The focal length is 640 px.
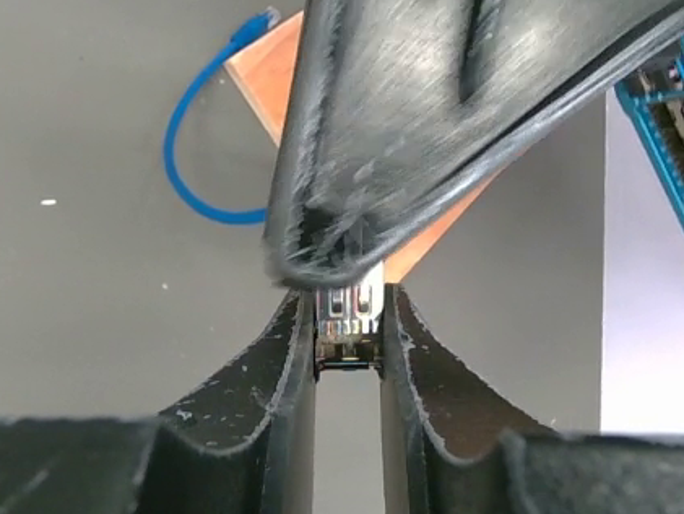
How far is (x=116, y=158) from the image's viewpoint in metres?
0.409

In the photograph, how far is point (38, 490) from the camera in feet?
0.109

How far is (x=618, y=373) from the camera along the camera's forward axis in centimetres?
70.0

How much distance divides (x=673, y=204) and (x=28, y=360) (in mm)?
366

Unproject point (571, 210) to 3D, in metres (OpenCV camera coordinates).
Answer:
(0.247, -0.050, 0.673)

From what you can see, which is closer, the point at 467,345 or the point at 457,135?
the point at 457,135

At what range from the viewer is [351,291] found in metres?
0.125

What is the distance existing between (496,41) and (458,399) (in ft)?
0.169

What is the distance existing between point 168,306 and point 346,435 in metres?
0.182

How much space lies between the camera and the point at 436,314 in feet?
1.856

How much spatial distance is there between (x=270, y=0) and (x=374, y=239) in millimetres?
421

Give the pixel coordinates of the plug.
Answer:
[350,319]

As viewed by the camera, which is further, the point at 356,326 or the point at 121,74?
the point at 121,74

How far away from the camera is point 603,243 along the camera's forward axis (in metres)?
0.709

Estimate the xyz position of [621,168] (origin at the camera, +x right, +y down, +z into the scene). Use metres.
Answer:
(0.316, -0.100, 0.699)

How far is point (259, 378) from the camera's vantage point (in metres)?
0.095

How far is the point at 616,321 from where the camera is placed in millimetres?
703

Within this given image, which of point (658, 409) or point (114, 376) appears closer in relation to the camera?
point (114, 376)
